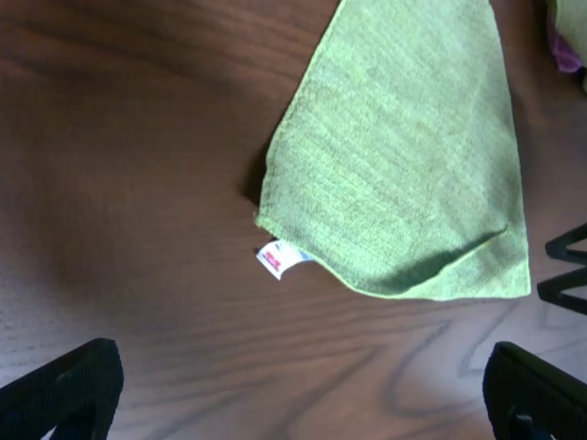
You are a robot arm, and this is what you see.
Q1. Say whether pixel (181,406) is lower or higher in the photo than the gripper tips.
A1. lower

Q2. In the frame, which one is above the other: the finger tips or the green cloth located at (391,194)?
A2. the green cloth located at (391,194)

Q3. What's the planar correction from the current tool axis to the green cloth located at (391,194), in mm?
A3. right by 72, down by 46

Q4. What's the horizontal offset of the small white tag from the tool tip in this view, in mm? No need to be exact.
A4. left by 11

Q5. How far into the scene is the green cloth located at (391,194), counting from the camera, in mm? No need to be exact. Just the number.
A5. 309

